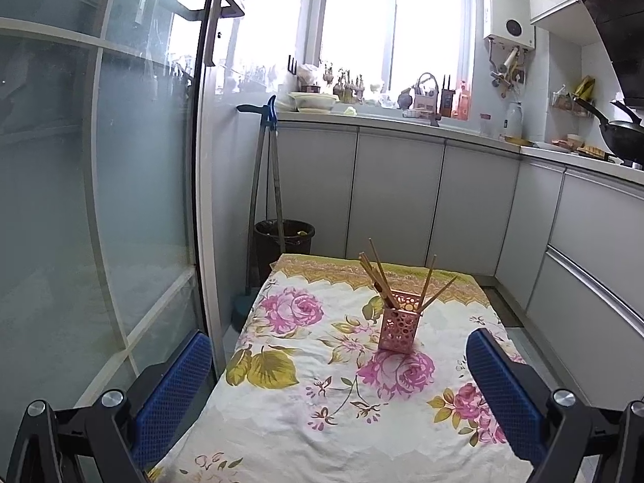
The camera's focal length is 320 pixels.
[request] What size is the pink holder near (398, 329) along its longest edge (millimeters)?
[reply] Roughly 123 mm
[request] Tell me: the flowered cloth near (333, 444) or the black bin near (268, 251), which is nearer the camera?
[reply] The flowered cloth
[request] Give me the range from the camera to the pink holder near (398, 329). Use millimeters.
[reply] Roughly 583 mm
[request] Straight-line distance, the black bin near (268, 251) to the pink holder near (398, 329) (millimeters)?
[reply] Roughly 775 mm
